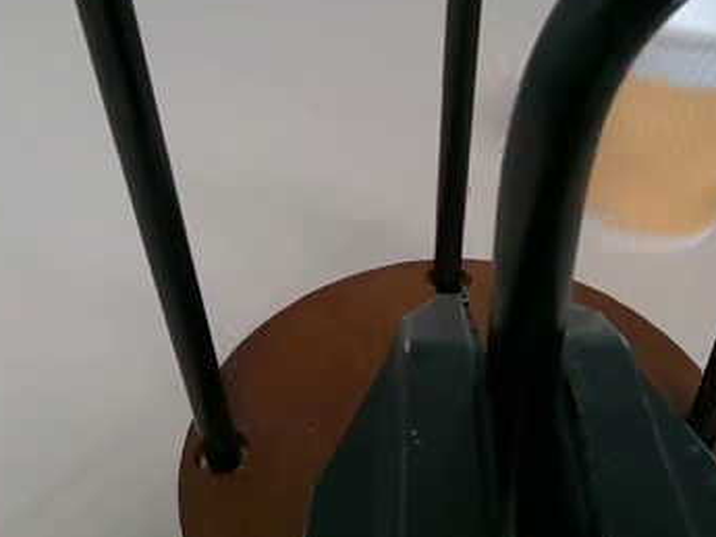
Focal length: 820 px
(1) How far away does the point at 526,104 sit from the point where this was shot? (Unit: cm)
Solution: Approximately 6.1 centimetres
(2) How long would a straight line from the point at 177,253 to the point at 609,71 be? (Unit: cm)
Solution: Approximately 6.0 centimetres
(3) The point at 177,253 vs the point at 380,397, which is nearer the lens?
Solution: The point at 380,397
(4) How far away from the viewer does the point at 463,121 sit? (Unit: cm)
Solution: Approximately 13.3 centimetres
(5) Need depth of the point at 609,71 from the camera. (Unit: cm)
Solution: Approximately 5.9 centimetres
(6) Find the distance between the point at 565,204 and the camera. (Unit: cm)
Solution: Approximately 6.2 centimetres
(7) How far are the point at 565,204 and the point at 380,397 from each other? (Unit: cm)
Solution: Approximately 2.4 centimetres
